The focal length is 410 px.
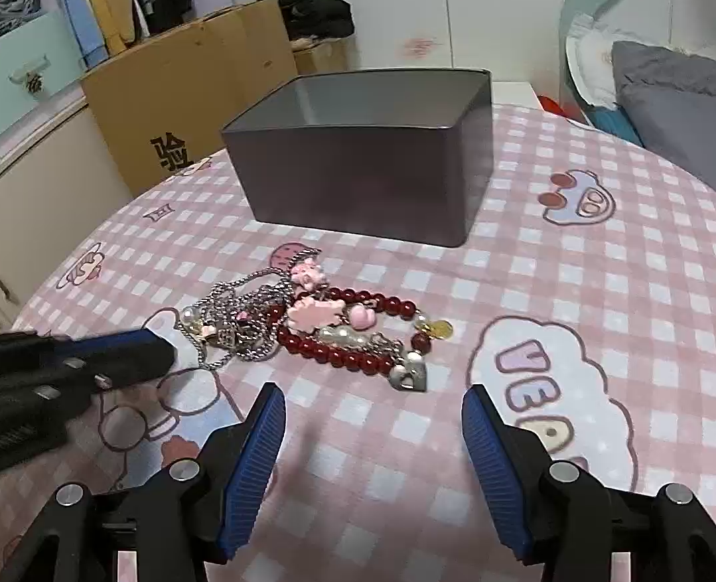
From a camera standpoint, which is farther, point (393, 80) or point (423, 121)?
point (393, 80)

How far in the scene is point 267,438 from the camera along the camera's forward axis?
4.05 inches

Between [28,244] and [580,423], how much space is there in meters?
1.02

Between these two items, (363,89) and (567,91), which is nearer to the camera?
(363,89)

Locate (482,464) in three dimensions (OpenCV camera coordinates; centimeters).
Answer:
(3.2, 4.5, 9.7)

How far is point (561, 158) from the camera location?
9.87 inches

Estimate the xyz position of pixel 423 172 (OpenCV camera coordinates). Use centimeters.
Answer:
(3.0, -5.5, 18.3)

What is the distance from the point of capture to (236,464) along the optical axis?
0.266ft

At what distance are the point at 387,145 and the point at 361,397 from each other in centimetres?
11.2

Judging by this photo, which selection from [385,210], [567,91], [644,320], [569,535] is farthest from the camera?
[567,91]

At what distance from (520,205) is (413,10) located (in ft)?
4.05

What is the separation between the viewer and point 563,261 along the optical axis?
18.6 cm

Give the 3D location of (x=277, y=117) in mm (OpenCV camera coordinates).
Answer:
(-45, -95, 210)

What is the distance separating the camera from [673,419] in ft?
0.38

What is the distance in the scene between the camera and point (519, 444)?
0.09 metres

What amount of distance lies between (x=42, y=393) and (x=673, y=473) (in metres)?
0.21

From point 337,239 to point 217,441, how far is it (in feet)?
0.52

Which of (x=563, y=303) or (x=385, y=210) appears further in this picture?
(x=385, y=210)

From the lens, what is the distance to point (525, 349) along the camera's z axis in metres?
0.16

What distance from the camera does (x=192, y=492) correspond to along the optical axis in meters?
0.07

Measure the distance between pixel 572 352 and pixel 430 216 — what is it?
95 millimetres

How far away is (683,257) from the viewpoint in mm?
170

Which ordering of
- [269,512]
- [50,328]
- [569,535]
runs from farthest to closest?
[50,328], [269,512], [569,535]
